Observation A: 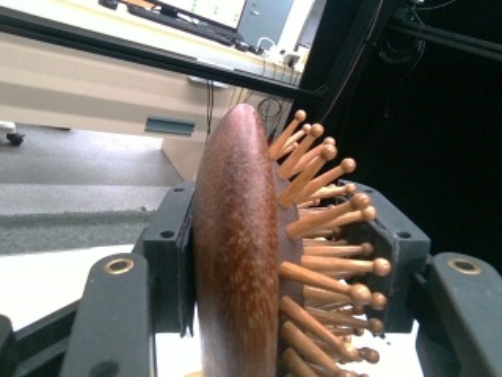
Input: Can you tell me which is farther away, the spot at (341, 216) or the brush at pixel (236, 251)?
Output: The spot at (341, 216).
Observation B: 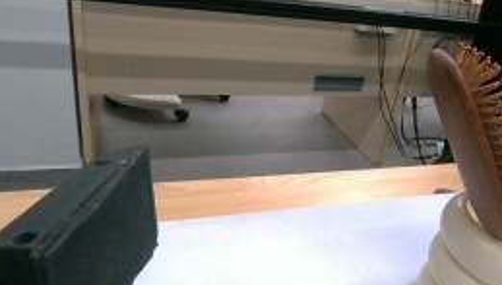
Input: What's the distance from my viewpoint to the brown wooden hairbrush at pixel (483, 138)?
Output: 22.5 cm.
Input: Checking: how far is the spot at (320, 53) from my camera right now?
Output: 151.7 cm.
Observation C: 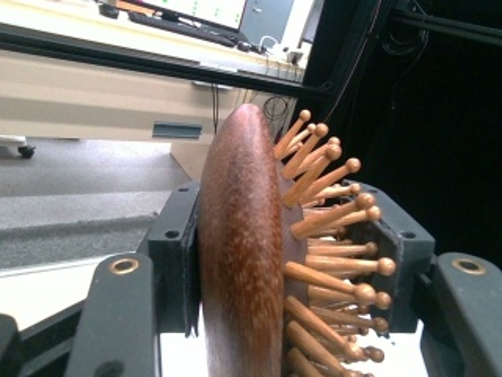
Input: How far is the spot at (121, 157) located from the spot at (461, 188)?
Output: 157.0 cm.
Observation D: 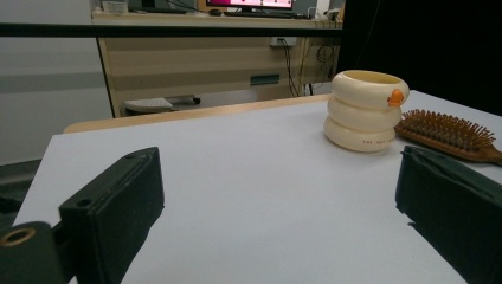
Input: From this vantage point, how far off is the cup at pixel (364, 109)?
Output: 33.8 cm.
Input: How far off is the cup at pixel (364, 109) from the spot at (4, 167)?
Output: 161.4 cm.
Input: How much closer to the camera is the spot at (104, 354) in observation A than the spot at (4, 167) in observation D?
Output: 117.5 cm.
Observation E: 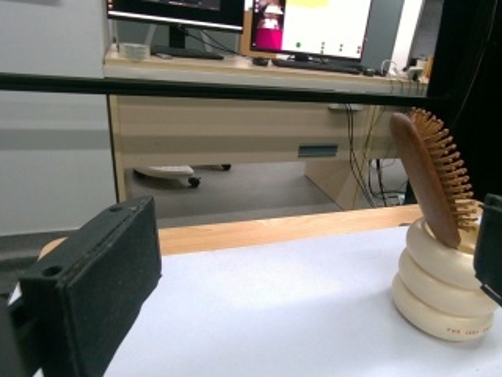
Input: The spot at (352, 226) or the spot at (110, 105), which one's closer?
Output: The spot at (352, 226).
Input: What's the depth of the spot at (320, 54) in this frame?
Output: 175.7 cm.
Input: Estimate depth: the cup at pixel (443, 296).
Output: 30.4 cm.
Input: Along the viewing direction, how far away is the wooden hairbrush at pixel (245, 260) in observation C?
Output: 7.0 cm.
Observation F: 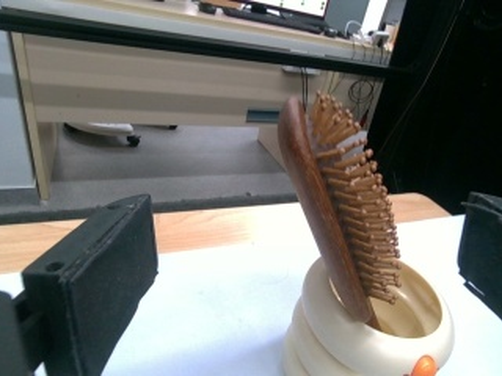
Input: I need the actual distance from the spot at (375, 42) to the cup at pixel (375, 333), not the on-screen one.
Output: 163.2 cm.
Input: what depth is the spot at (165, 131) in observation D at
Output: 39.7 cm.
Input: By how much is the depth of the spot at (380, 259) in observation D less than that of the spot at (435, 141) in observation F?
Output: 119.4 cm.
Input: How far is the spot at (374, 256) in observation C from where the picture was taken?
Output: 9.3 cm.
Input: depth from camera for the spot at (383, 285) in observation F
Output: 16.8 cm.
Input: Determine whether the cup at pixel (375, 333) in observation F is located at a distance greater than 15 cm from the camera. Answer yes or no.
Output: Yes.
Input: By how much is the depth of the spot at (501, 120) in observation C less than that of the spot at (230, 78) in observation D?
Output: 55.3 cm.
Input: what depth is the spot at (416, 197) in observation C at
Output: 125.9 cm.
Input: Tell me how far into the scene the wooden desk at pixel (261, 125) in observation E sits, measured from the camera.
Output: 151.0 cm.
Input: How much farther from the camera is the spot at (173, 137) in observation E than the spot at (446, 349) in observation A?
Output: 136.0 cm.
